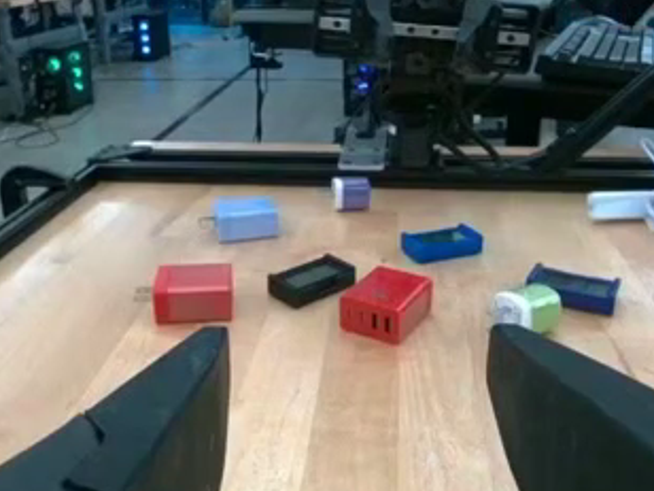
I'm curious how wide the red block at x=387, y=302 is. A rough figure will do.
6 cm.
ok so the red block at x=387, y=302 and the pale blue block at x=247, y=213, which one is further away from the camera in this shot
The pale blue block.
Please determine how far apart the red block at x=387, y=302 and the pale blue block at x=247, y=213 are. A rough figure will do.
21 cm.
